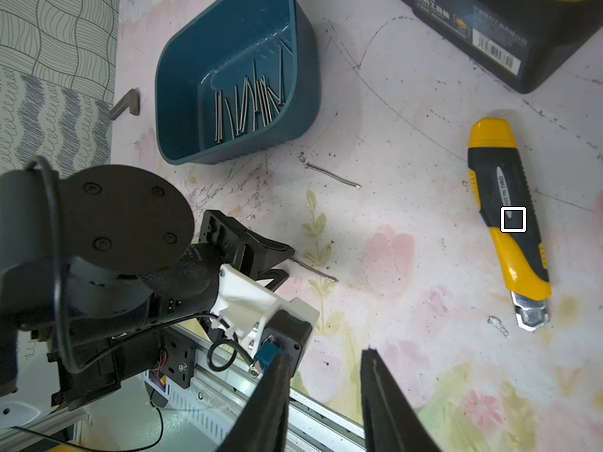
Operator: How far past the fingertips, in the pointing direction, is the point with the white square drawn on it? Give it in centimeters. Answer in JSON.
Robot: {"value_cm": 11.0}
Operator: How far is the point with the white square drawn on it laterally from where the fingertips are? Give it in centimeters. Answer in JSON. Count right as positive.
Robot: {"right_cm": 14.3}
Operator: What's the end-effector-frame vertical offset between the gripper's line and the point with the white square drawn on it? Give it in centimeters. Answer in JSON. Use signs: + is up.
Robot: {"up_cm": 0.3}
